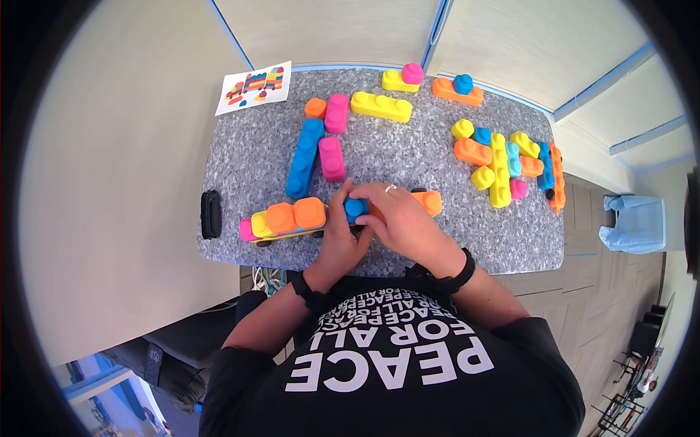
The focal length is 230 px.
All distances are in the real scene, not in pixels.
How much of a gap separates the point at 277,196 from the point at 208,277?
1.906 feet

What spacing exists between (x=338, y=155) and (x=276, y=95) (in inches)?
10.32

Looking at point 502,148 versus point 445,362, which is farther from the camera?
point 502,148

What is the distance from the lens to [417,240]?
0.298 m

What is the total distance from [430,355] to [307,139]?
1.393ft

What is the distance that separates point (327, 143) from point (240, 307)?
1.304 feet

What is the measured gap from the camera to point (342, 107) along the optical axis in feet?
1.407

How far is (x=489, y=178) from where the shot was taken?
0.418 m

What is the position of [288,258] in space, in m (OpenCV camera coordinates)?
(-0.151, 0.073, 0.448)

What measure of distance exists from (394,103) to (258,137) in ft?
1.059

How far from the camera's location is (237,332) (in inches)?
12.84

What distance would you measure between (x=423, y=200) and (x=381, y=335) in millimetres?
238

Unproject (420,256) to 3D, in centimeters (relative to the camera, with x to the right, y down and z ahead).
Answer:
(8.4, 4.7, 30.6)

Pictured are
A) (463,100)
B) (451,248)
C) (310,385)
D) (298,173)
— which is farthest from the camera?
(463,100)

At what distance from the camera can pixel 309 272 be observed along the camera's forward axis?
38.1 centimetres

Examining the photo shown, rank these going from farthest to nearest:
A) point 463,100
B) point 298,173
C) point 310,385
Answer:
1. point 463,100
2. point 298,173
3. point 310,385

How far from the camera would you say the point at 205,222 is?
433 millimetres

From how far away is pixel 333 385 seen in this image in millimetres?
185

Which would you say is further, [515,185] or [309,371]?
[515,185]

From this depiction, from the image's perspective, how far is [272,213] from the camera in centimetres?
32.4

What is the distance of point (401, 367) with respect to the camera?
0.204 meters

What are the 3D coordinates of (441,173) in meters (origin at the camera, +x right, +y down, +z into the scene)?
(0.176, -0.108, 0.458)

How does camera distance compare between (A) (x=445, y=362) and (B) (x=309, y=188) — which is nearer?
(A) (x=445, y=362)
